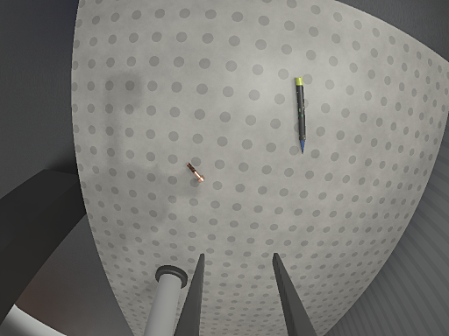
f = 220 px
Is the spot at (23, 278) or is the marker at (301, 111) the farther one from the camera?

The spot at (23, 278), by depth.

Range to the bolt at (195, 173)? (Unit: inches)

15.9 in or so.

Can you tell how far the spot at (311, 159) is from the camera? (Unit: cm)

Around 39.8 cm.

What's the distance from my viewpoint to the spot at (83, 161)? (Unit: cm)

Maybe 41.1 cm.

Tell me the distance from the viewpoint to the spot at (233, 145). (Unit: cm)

Around 39.2 cm.

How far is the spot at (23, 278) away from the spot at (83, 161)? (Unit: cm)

I get 77.6 cm.

